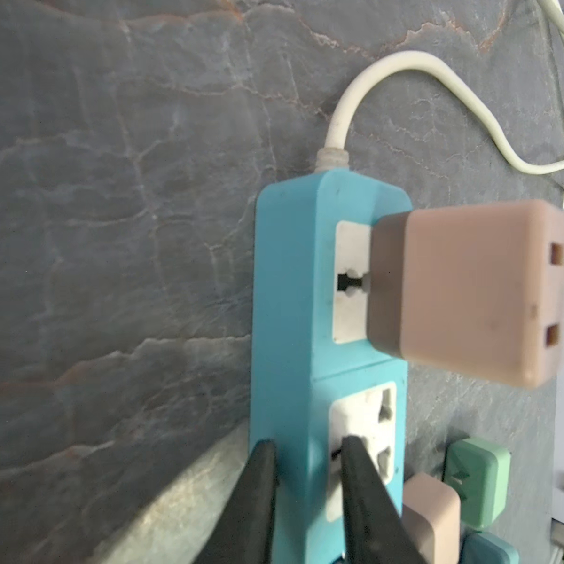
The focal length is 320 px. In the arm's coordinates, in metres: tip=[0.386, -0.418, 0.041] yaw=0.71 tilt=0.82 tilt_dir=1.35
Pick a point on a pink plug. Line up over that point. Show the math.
Pink plug: pixel (466, 293)
Going straight down, the gripper lands at: (299, 460)
Offset right in the picture ≈ 0.019 m
Offset up in the picture ≈ 0.047 m
Picture right, in the arm's axes = (cos(yaw), sin(yaw)) = (cos(0.71), sin(0.71)) = (0.758, 0.652)
Picture up, in the arm's axes = (-sin(yaw), cos(yaw)) = (-0.652, 0.758)
Move = offset right × picture right + offset up × picture up = 0.019 × (0.758, 0.652) + 0.047 × (-0.652, 0.758) = (-0.016, 0.048) m
Goal = tip + move = (0.386, -0.418) + (-0.016, 0.048) = (0.370, -0.370) m
Length of the move = √((-0.016)² + 0.048²) = 0.051 m
Lined up to begin with (within 0.02 m)? 0.051 ≥ 0.02, so no
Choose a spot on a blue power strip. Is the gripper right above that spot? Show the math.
Blue power strip: pixel (285, 293)
Going straight down, the gripper lands at: (299, 460)
Offset right in the picture ≈ -0.002 m
Offset up in the picture ≈ 0.047 m
Picture right, in the arm's axes = (cos(yaw), sin(yaw)) = (cos(0.71), sin(0.71)) = (0.758, 0.652)
Picture up, in the arm's axes = (-sin(yaw), cos(yaw)) = (-0.652, 0.758)
Move = offset right × picture right + offset up × picture up = -0.002 × (0.758, 0.652) + 0.047 × (-0.652, 0.758) = (-0.032, 0.034) m
Goal = tip + move = (0.386, -0.418) + (-0.032, 0.034) = (0.354, -0.384) m
Length of the move = √((-0.032)² + 0.034²) = 0.047 m
Lined up (within 0.02 m)? 0.047 ≥ 0.02, so no
